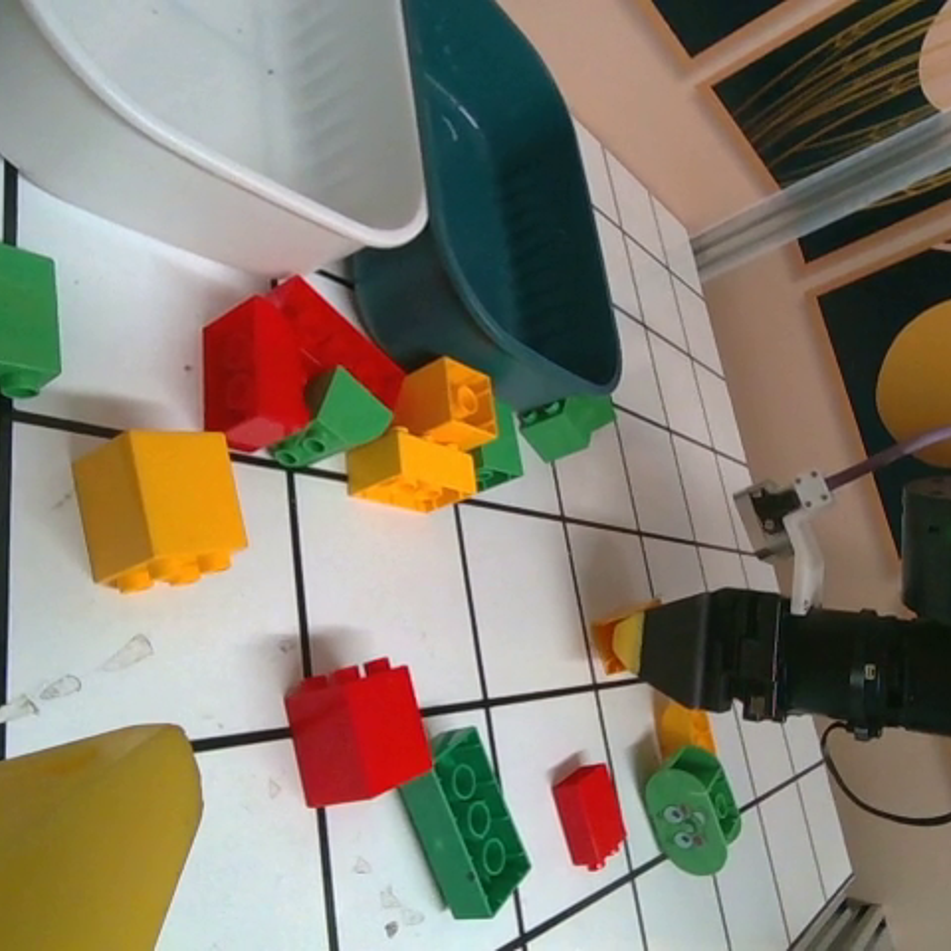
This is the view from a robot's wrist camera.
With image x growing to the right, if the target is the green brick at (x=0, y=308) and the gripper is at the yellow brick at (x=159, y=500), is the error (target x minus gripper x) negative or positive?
Negative.

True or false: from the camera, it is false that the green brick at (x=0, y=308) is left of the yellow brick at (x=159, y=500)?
False.

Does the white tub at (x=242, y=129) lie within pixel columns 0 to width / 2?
Yes.

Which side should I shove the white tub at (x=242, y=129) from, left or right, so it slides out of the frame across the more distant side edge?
Left.

